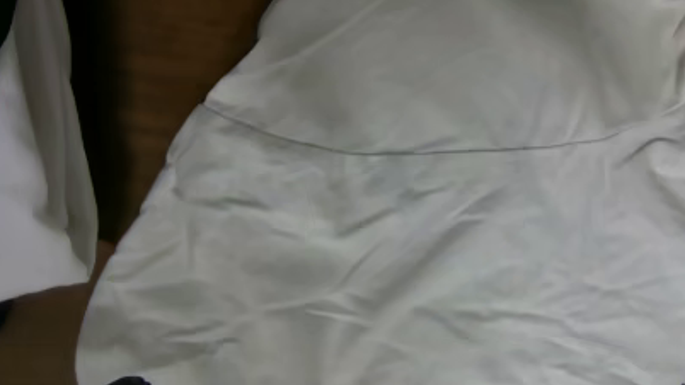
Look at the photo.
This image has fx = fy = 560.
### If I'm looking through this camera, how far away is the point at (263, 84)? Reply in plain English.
From the lens, the point at (263, 84) is about 237mm away.

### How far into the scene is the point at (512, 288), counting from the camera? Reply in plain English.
Relative to the camera, the point at (512, 288) sits at a depth of 244mm.

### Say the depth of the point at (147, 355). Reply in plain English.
The z-distance from the camera to the point at (147, 355) is 246mm.

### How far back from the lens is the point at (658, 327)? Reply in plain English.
The distance between the lens and the point at (658, 327) is 245mm.

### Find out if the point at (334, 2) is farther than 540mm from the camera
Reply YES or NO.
NO

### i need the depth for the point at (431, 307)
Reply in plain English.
The point at (431, 307) lies at roughly 244mm from the camera.

